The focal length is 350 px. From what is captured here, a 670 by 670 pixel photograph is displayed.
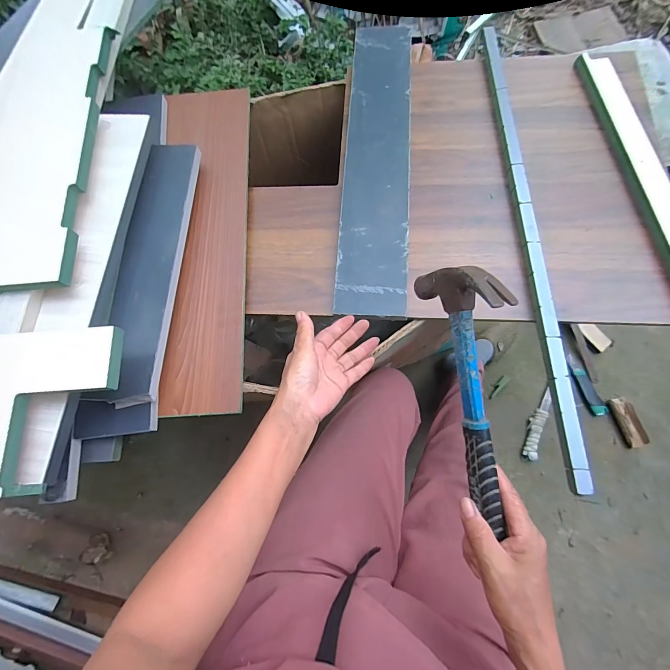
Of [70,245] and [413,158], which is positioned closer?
[70,245]

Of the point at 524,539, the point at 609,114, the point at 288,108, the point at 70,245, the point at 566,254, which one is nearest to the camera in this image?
the point at 524,539

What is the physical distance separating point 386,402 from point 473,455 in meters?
0.20

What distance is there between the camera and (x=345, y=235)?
0.49 metres

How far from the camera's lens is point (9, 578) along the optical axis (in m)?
0.87

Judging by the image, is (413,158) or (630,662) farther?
(630,662)

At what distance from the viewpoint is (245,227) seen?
50.7 centimetres

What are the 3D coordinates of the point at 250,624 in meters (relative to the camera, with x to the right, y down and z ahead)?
(-0.081, 0.278, 0.338)

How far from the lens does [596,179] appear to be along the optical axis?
0.48 meters

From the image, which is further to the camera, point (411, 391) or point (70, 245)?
point (411, 391)

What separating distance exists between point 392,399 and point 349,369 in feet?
0.41

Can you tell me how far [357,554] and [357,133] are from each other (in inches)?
22.52

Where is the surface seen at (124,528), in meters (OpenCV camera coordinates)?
(-0.524, 0.482, 0.874)

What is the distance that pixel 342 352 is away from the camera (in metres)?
0.42

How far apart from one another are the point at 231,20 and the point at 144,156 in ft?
3.91

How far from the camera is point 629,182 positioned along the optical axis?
478mm

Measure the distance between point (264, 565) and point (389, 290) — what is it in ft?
1.14

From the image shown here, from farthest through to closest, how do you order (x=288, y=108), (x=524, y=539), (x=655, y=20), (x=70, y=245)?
(x=655, y=20)
(x=288, y=108)
(x=70, y=245)
(x=524, y=539)

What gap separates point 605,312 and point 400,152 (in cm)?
35.1

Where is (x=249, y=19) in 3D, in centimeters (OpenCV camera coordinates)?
(-30.8, -113.5, 126.1)

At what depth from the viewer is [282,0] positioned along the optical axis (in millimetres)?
1245

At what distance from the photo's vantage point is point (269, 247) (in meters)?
0.52

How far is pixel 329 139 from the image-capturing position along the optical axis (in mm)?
684
